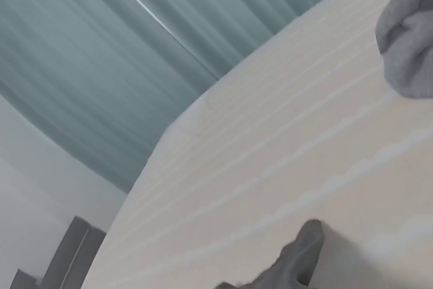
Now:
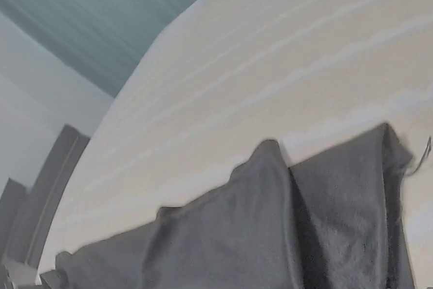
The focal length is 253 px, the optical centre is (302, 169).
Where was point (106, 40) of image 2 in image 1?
[113, 134]
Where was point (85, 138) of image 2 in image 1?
[99, 232]
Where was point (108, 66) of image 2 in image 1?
[116, 160]
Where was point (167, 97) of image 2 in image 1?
[179, 233]
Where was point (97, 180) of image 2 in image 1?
out of view
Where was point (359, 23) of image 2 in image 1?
[417, 179]
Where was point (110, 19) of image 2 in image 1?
[115, 114]
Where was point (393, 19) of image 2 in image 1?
out of view
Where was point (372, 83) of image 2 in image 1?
out of view
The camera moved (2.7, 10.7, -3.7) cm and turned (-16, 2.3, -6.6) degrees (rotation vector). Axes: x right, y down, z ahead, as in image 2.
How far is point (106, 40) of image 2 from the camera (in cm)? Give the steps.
Match in image 1: (113, 134)
Lens distortion: too large to triangulate
Depth ~ 158.2 cm
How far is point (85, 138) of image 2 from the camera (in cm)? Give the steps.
Match in image 1: (99, 232)
Lens distortion: too large to triangulate
Depth ~ 186.1 cm
